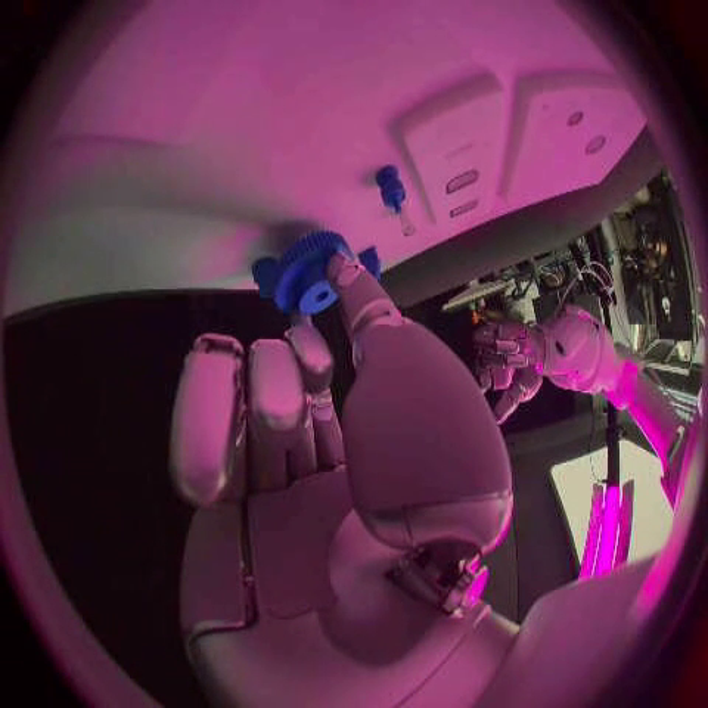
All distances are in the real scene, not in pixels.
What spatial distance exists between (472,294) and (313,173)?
4.750 feet

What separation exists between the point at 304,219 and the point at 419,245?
5.51 inches

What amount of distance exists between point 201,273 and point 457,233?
0.815 ft

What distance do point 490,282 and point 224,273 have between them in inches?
59.94

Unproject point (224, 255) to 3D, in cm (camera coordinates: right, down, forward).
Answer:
(-8.3, -5.2, 11.2)

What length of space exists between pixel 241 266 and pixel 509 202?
242mm

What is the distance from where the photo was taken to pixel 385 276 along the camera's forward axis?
0.893ft

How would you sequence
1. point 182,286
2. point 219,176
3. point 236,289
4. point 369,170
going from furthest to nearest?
point 236,289, point 182,286, point 369,170, point 219,176

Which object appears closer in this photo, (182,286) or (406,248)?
(182,286)

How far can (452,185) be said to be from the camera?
99 millimetres

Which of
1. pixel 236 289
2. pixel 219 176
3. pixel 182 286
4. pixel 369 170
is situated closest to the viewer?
pixel 219 176

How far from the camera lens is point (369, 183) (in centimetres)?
9.8

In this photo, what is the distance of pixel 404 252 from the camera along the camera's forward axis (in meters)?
0.209

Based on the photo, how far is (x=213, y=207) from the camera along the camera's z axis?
0.074 meters

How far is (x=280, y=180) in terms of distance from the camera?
7.8 cm

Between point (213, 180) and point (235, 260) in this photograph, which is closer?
point (213, 180)

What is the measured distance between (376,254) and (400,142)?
0.349 feet

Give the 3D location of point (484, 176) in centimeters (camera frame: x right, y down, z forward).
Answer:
(9.0, -9.4, 9.3)

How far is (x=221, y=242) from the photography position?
99 millimetres

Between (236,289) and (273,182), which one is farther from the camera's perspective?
(236,289)

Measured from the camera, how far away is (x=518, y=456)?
1549 millimetres

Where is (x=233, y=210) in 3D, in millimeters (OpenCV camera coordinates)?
(-59, -59, 82)

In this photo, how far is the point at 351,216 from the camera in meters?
0.124
